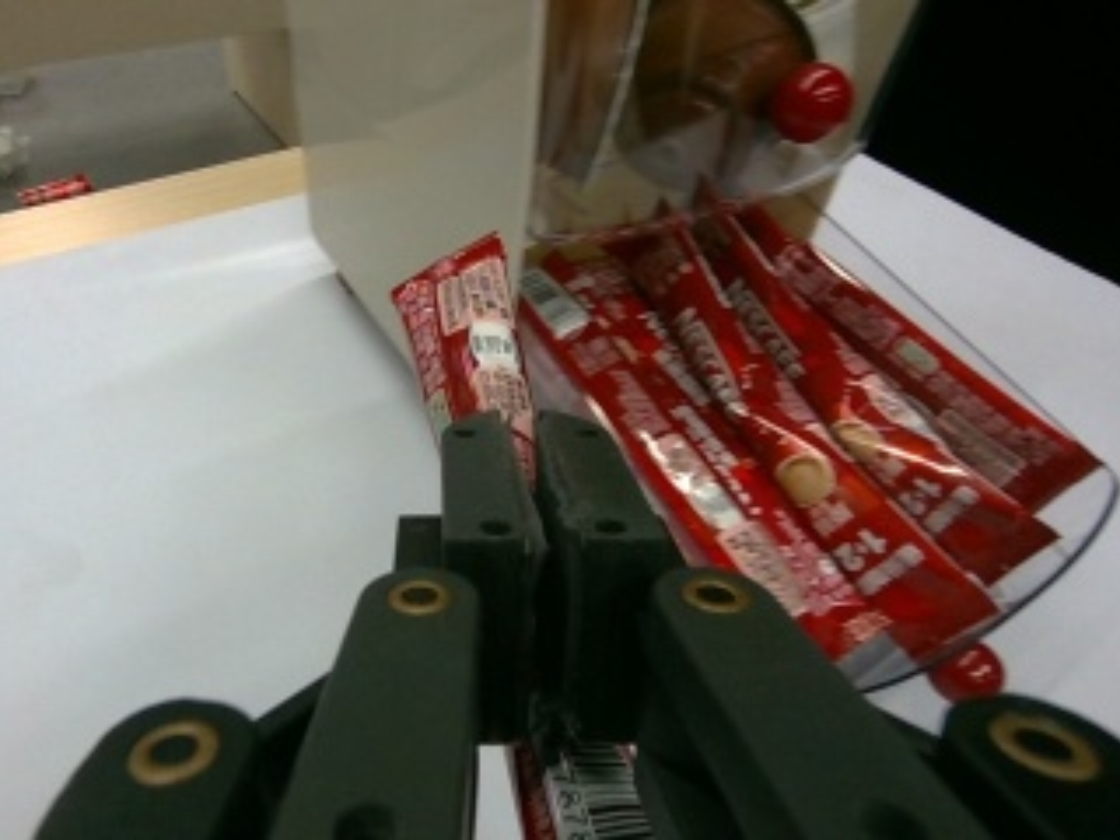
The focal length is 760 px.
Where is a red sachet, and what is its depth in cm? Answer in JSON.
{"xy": [1006, 442], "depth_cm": 21.1}
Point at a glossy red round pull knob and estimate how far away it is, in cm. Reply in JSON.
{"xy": [817, 92], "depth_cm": 16.8}
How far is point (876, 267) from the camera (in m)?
0.378
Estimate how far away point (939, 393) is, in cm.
22.0
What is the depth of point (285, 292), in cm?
34.3
